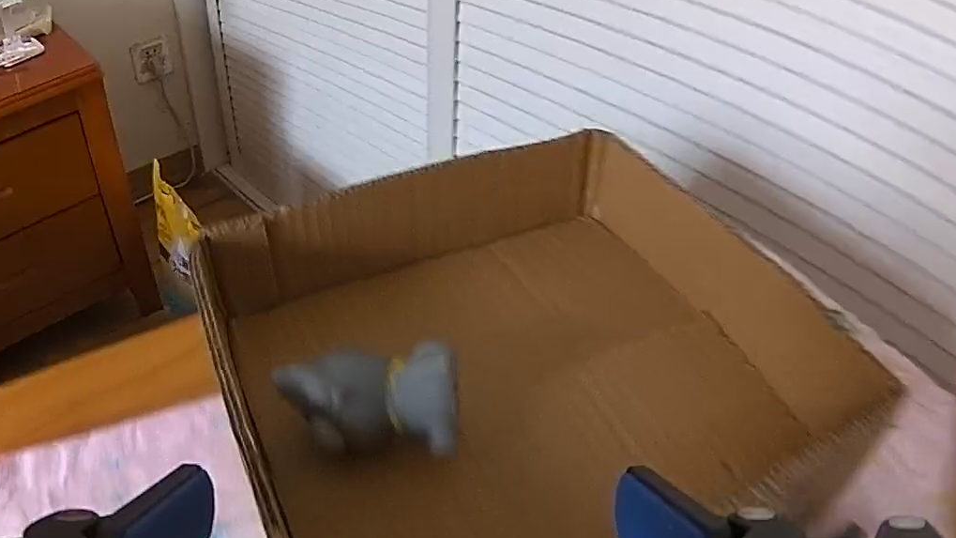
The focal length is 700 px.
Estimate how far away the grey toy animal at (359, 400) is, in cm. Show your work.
True span ≈ 6.9 cm
Opposite edges: (290, 403), (456, 397)
Span in pixels = √((456 - 290)² + (403 - 397)²) = 166 px
Distance = focal length × true span / span in pixels = 700 × 6.9 / 166 = 29.1 cm
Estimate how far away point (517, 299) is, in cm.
39.0
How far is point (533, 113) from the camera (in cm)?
72.1
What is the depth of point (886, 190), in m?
0.44
